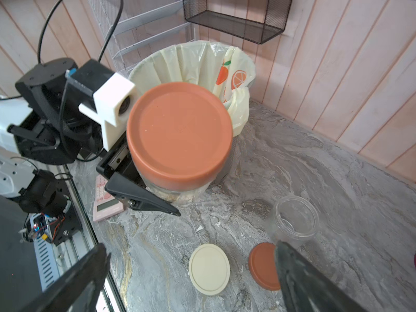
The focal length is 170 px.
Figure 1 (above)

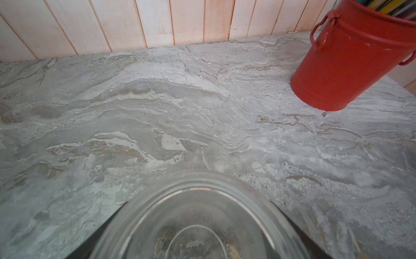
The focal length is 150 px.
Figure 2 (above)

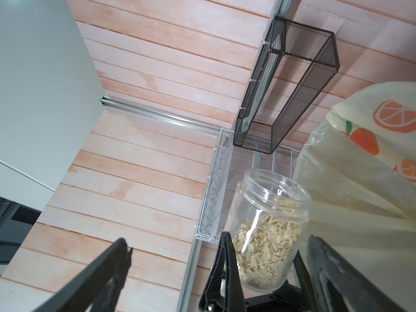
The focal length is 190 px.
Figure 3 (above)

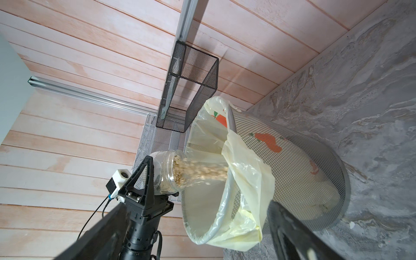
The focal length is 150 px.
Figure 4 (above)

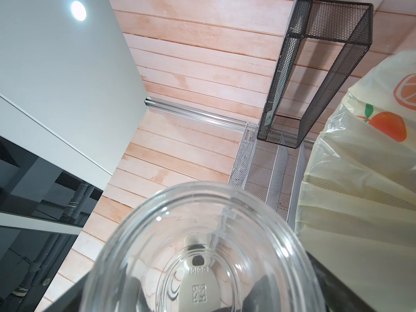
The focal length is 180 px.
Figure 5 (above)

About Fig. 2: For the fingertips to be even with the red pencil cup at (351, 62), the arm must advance 126 mm.
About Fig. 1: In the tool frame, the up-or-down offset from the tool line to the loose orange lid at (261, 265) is 279 mm down.
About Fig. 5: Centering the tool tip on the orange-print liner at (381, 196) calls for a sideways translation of 266 mm to the right.
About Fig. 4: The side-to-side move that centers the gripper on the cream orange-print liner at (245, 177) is 52 mm to the right.
